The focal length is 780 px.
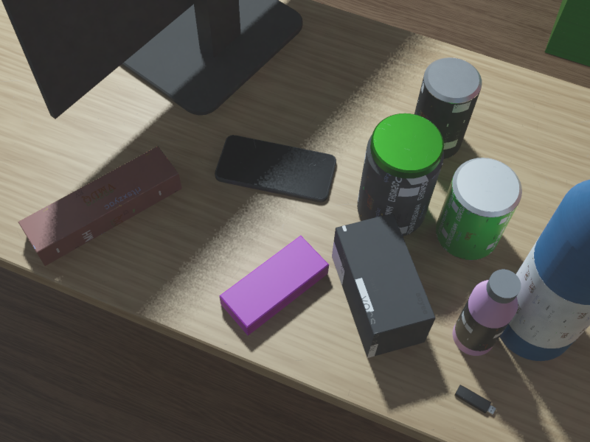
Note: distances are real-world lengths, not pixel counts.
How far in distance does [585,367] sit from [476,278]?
5.90 inches

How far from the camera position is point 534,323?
2.552 feet

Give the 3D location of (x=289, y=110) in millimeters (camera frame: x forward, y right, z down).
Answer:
(1005, -7, -142)

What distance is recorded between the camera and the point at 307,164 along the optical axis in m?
0.955

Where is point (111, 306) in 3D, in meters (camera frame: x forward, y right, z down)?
(0.873, -0.205, 0.095)

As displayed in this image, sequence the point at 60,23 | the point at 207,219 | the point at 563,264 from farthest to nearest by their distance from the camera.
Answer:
the point at 207,219, the point at 60,23, the point at 563,264

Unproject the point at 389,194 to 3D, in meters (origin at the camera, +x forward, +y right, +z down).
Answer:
(0.833, 0.101, -0.028)

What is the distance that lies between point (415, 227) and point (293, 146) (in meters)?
0.184

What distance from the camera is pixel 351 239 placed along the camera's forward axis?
0.833 m

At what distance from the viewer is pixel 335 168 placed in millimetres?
963

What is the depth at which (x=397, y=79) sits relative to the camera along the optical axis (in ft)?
3.387

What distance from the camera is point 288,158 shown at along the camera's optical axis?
0.959 meters

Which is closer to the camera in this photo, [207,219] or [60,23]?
[60,23]

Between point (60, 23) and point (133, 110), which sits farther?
point (133, 110)

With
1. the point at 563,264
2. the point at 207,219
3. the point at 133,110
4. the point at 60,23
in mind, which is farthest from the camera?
the point at 133,110

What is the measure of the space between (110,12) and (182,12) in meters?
0.130

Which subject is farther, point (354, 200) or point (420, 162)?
point (354, 200)

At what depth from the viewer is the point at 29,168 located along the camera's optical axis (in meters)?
0.955

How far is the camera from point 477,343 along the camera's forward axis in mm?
816

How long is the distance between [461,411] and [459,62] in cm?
38.9

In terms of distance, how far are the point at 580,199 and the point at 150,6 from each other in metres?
0.531

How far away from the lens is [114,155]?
967mm

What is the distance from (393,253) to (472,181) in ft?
0.373
